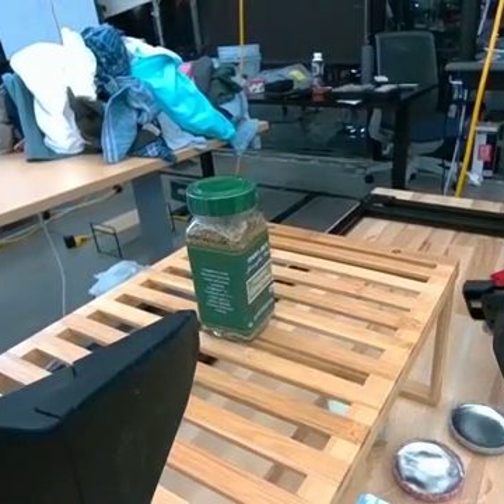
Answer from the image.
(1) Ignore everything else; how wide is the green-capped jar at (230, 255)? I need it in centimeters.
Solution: Maybe 5.5 centimeters.
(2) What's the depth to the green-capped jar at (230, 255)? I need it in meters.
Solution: I'd say 0.286 meters.
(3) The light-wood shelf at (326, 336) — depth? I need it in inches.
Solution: 12.8 inches, roughly.
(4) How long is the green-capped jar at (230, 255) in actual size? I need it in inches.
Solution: 4.4 inches, roughly.
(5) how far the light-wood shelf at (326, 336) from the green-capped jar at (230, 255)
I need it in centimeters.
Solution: Estimated: 9.5 centimeters.
